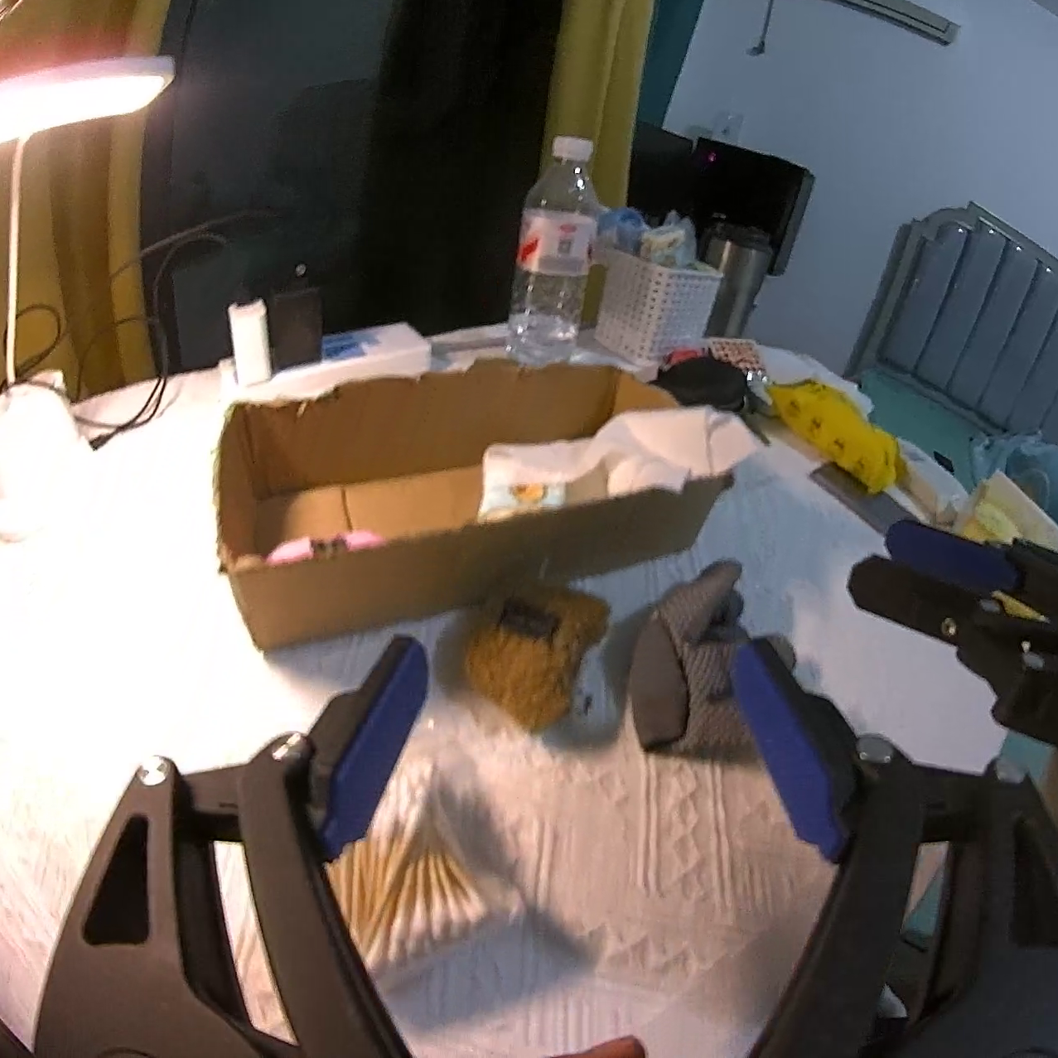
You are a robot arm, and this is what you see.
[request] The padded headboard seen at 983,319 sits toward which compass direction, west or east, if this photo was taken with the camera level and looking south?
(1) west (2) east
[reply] (1)
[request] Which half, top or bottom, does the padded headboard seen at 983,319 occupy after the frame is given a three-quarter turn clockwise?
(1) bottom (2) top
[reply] (2)
